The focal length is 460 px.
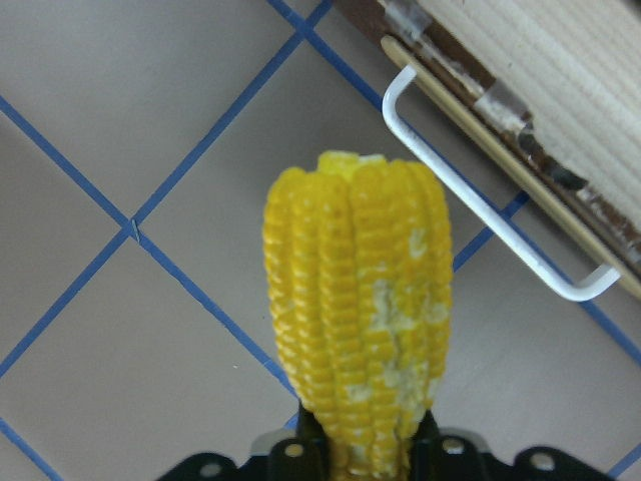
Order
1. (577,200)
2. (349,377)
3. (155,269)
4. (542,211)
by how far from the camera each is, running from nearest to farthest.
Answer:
(349,377) → (577,200) → (542,211) → (155,269)

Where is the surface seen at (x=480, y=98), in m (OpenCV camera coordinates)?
(0.077, -0.071, 0.229)

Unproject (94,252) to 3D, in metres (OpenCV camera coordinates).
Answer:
(-0.218, 0.009, 0.444)

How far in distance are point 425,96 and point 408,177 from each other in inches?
12.75

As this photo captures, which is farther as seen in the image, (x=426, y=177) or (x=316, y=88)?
(x=316, y=88)

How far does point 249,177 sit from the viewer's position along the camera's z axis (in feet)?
1.40

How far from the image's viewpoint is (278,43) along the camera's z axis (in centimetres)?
41.5

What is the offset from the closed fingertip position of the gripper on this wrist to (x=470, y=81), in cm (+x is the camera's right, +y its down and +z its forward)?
(5.9, -13.6, 6.7)

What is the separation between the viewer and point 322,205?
0.11 metres

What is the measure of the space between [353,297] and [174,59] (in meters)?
0.39

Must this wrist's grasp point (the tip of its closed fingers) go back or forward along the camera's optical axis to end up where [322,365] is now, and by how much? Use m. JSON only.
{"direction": "back", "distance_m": 0.042}

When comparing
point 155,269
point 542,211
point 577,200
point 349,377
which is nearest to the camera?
point 349,377

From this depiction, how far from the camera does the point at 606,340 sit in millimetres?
414

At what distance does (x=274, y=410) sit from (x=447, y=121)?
1.018 ft

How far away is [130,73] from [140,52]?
2.1cm

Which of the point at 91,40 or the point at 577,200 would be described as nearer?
the point at 577,200

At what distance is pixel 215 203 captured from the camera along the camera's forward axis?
43.1cm

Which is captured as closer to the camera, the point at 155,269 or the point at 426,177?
the point at 426,177

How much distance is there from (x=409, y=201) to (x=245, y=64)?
1.162 feet

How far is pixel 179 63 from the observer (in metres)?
0.42

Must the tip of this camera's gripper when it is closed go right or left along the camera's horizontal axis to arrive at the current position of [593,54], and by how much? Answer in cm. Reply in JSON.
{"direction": "right", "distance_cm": 8.4}

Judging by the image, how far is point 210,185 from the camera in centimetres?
43.0

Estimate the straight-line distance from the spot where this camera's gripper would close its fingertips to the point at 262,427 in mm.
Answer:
316

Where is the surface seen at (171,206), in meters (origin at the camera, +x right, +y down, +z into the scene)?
(-0.141, -0.033, 0.434)

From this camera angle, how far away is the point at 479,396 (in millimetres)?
427

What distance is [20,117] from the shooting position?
0.44m

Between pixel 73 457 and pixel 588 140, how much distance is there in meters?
0.52
